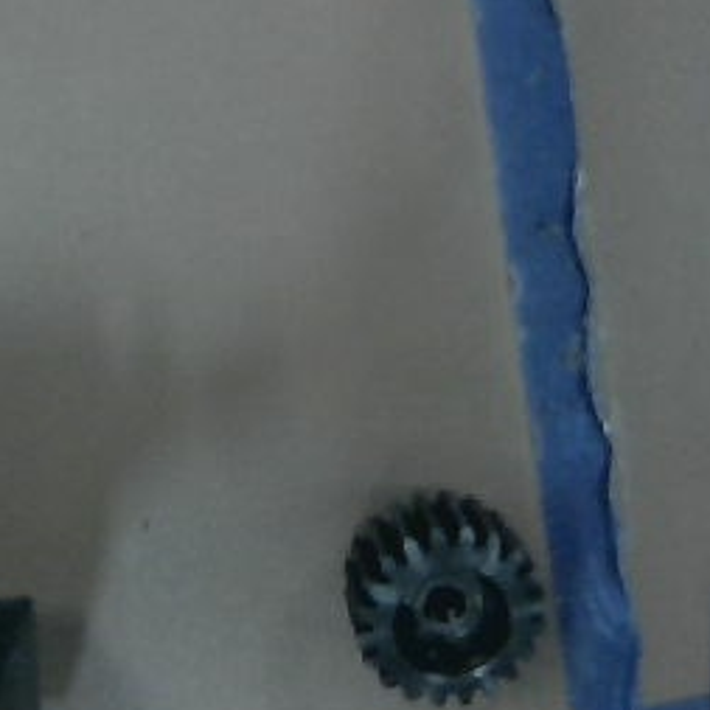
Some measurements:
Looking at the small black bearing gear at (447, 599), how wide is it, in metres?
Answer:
0.022 metres.
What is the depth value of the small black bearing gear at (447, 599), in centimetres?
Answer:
15.1 centimetres.
